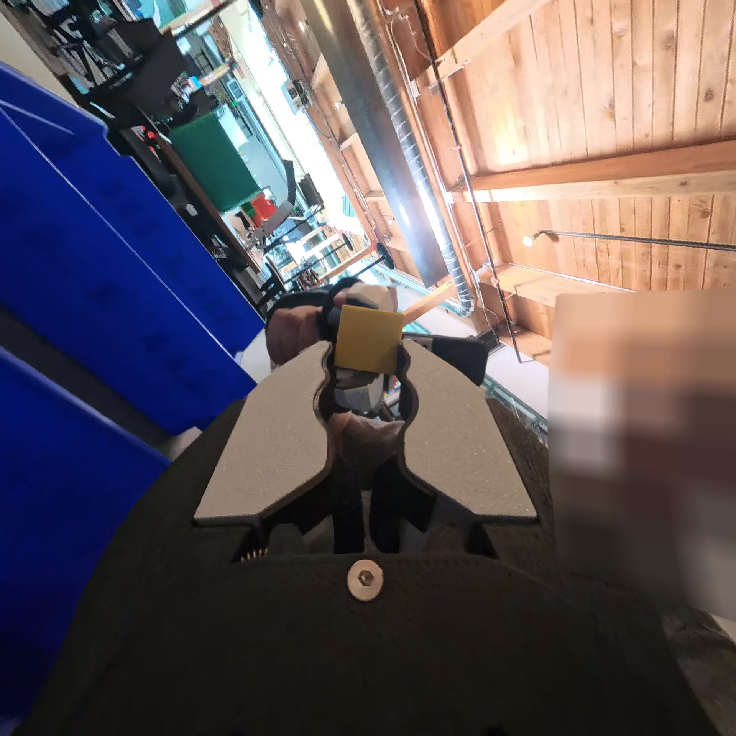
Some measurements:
[request] How much distance separates the camera from point (671,222)?
1. 368.0 centimetres
2. 236.9 centimetres
[reply] 2
[request] How much distance separates the camera from point (528,503)?
1. 12.0 centimetres
2. 22.3 centimetres
3. 41.3 centimetres
4. 6.5 centimetres
[reply] 4
[request] How much distance separates the camera from point (110,370)?
1. 25.9 centimetres
2. 13.7 centimetres
3. 49.0 centimetres
[reply] 1
[request] How much distance separates the camera from point (304,490)?
1. 10.9 centimetres
2. 17.6 centimetres
3. 4.2 centimetres
4. 6.7 centimetres
[reply] 4
[request] How much distance separates the camera from point (339,52)?
1. 344.0 centimetres
2. 736.2 centimetres
[reply] 1
[request] How much distance separates the camera from point (499,525)?
1. 6.1 centimetres
2. 11.4 centimetres
3. 3.3 centimetres
4. 1.8 centimetres
[reply] 1
[request] Looking at this photo, what's the depth of point (451,181)?
1. 415.7 centimetres
2. 734.6 centimetres
3. 1297.9 centimetres
[reply] 1
[request] how far between point (304,490) and point (671,222)
1. 1315.7 centimetres
2. 676.6 centimetres
3. 347.9 centimetres
4. 178.9 centimetres
[reply] 3
